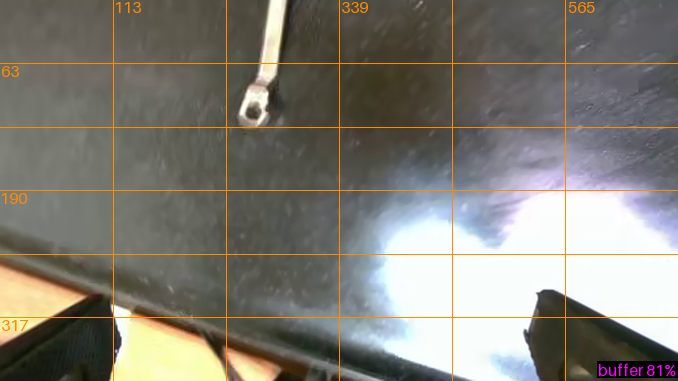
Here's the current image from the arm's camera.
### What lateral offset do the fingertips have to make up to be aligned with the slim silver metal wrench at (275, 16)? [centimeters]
left: 3.8

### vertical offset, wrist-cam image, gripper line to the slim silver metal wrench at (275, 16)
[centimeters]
up: 3.5

